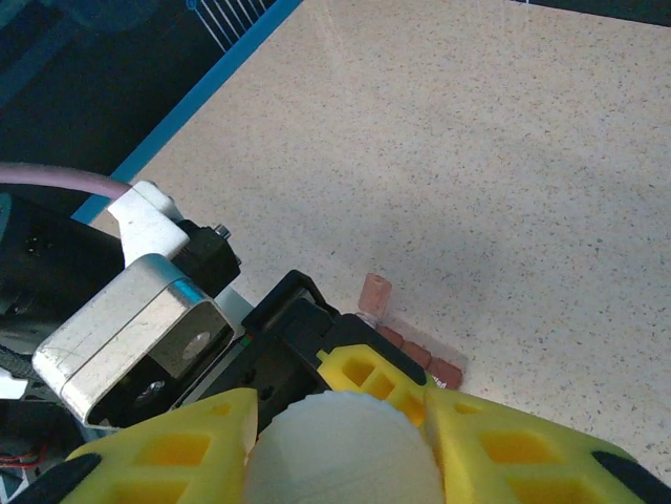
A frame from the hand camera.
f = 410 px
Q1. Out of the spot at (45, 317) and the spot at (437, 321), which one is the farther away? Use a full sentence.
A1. As for the spot at (45, 317) and the spot at (437, 321), the farther away is the spot at (437, 321).

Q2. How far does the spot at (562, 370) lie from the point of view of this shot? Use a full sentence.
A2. From the viewpoint of this photo, the spot at (562, 370) is 329 mm away.

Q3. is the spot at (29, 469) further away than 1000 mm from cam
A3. no

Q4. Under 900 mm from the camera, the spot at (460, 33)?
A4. yes

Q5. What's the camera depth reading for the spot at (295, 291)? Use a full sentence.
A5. The range from the camera to the spot at (295, 291) is 177 mm.

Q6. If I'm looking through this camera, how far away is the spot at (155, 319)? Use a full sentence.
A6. The photo places the spot at (155, 319) at a depth of 104 mm.

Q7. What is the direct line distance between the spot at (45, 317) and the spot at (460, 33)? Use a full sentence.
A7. Measured point to point, the spot at (45, 317) and the spot at (460, 33) are 563 mm apart.

